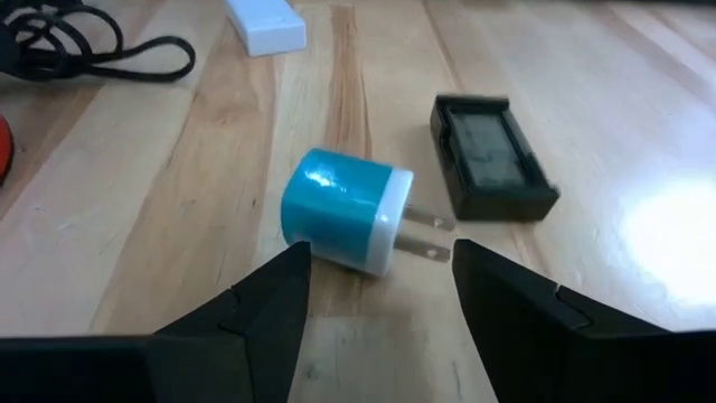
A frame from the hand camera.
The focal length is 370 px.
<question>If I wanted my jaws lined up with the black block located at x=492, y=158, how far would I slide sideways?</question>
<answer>My estimate is 42 millimeters right.</answer>
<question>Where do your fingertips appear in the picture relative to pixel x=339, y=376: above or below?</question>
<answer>In the picture, the fingertips are above pixel x=339, y=376.</answer>
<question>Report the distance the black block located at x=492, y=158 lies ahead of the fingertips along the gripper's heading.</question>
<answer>Looks like 44 millimeters.</answer>
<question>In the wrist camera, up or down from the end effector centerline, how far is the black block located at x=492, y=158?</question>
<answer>Moving 20 millimeters up aligns it.</answer>
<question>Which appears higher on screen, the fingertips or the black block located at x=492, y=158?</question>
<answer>The black block located at x=492, y=158 is higher in the image.</answer>
